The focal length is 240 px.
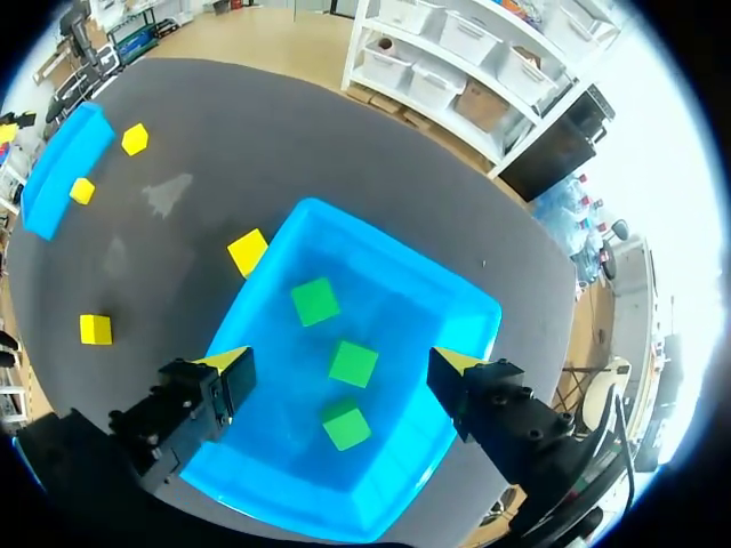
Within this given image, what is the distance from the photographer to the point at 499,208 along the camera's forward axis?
0.271 metres

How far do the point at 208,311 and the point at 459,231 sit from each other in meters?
0.268

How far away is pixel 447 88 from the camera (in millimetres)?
921

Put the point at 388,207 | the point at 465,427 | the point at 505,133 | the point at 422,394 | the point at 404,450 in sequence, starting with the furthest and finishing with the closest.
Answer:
the point at 505,133, the point at 388,207, the point at 422,394, the point at 404,450, the point at 465,427

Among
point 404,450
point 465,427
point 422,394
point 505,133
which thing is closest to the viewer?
point 465,427

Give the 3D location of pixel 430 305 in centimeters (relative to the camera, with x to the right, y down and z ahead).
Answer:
(7.0, 3.4, 20.4)

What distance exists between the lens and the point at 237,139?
23.8 cm

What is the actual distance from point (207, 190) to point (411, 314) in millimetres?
242

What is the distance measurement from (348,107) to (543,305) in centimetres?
37.5

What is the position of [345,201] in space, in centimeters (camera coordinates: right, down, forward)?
(-0.6, -6.5, 23.5)

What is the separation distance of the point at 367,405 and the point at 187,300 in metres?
0.187

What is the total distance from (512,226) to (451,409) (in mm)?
280

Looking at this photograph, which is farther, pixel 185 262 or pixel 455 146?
pixel 455 146

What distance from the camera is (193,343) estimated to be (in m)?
0.177

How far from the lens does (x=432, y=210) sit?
249 millimetres

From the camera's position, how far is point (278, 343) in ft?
0.607

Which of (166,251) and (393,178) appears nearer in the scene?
(166,251)

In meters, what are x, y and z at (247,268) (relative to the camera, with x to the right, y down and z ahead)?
(-0.081, 0.001, 0.176)

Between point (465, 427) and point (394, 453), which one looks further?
point (394, 453)

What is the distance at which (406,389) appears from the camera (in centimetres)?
18.8

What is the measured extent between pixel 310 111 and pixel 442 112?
123.1 centimetres

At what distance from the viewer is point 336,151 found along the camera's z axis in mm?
251

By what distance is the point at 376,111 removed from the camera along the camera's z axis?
0.923 ft
